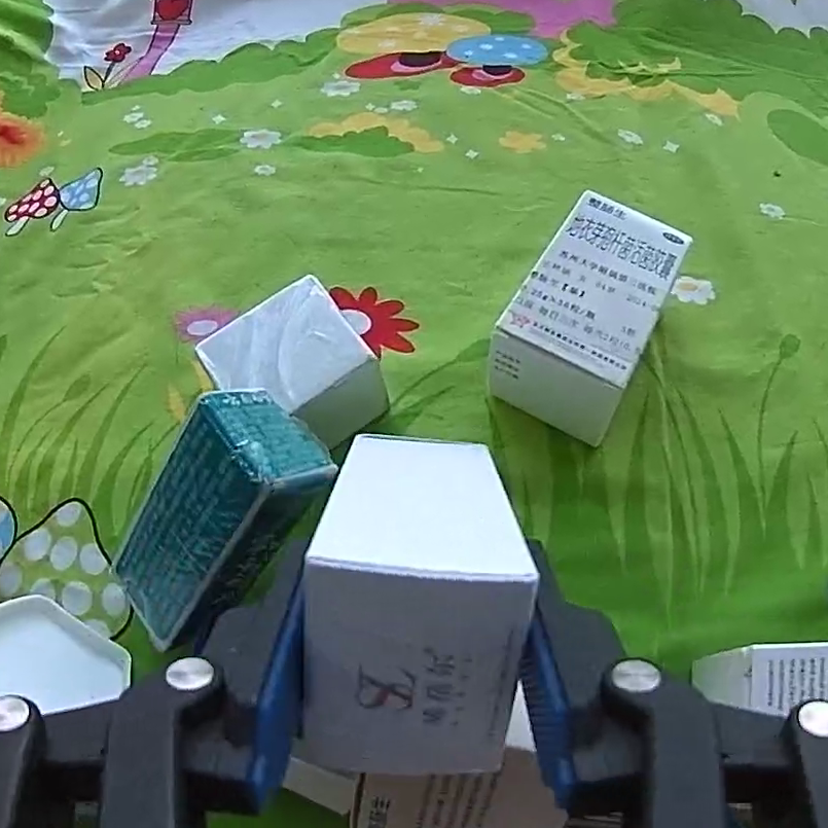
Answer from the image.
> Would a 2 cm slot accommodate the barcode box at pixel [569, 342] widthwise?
no
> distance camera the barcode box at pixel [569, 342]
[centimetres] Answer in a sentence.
The camera is separated from the barcode box at pixel [569, 342] by 17.0 cm.
